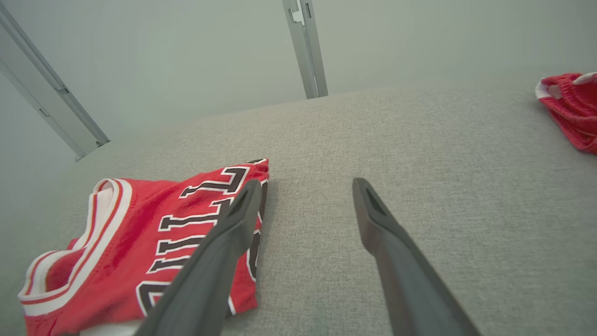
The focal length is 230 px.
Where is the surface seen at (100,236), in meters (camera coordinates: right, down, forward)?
(-0.177, 0.061, 0.197)

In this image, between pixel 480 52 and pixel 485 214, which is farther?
pixel 480 52

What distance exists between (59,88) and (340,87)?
1.129 metres

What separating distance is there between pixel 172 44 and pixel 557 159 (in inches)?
35.49

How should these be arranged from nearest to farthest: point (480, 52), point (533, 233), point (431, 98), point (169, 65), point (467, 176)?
point (533, 233), point (467, 176), point (431, 98), point (480, 52), point (169, 65)

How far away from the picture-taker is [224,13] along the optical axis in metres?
0.632

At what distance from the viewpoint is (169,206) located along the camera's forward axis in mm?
199

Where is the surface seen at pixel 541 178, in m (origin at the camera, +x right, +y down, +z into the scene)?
(0.196, 0.009, 0.178)

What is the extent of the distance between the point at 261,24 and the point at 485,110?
0.597m

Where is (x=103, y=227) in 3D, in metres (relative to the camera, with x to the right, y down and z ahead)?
(-0.179, 0.055, 0.203)

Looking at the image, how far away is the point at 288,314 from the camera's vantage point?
154 mm

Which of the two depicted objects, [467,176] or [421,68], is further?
[421,68]

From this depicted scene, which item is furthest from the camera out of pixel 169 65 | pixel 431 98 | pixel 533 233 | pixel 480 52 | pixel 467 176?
pixel 169 65

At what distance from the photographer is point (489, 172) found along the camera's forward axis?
0.195m

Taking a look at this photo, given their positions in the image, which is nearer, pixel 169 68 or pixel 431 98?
pixel 431 98

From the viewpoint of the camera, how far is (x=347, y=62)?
674mm

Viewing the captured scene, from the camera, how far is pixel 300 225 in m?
0.201

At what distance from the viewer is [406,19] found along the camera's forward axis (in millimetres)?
579

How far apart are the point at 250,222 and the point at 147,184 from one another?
0.205 meters

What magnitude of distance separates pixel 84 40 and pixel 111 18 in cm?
16.1

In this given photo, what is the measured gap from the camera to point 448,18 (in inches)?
22.04

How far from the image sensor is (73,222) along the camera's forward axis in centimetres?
29.9

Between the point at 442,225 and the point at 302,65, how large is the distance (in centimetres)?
63.9
